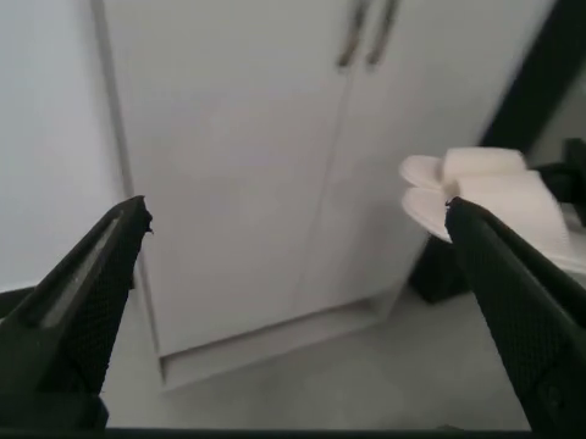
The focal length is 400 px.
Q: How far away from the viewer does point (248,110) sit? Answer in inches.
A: Maybe 17.3 inches.
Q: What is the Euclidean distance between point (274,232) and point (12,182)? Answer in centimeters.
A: Around 47.3 centimeters, point to point.
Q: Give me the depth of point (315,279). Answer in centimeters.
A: That's 75.3 centimeters.
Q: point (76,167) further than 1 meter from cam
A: no
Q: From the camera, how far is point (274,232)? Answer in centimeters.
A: About 59.9 centimeters from the camera.
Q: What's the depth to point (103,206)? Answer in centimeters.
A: I'd estimate 76.1 centimeters.
